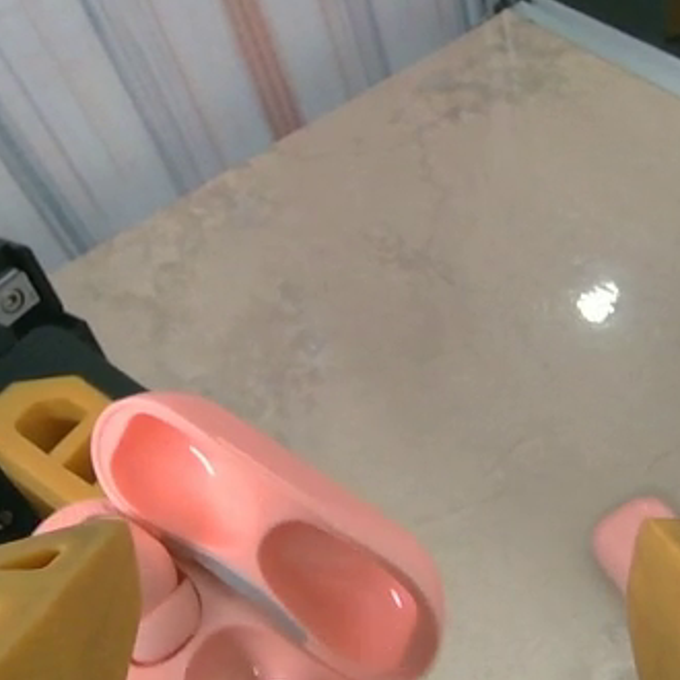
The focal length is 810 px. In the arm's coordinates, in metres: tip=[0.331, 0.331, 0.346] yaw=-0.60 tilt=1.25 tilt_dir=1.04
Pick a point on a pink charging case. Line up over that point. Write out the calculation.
Pink charging case: pixel (289, 600)
Spot straight below the gripper: (415, 630)
Error right in the picture ~ -0.018 m
Error up in the picture ~ 0.005 m
Picture right, in the arm's axes = (cos(yaw), sin(yaw)) = (cos(-0.60), sin(-0.60)) = (0.825, -0.565)
Picture up, in the arm's axes = (-sin(yaw), cos(yaw)) = (0.565, 0.825)
Move = error right * picture right + error up * picture up = -0.018 * (0.825, -0.565) + 0.005 * (0.565, 0.825) = (-0.012, 0.014) m
New position = tip + move = (0.331, 0.331) + (-0.012, 0.014) = (0.319, 0.345) m
Distance to move = sqrt((-0.012)**2 + 0.014**2) = 0.018 m
Lined up to begin with (within 0.02 m)? 0.018 < 0.02, so yes
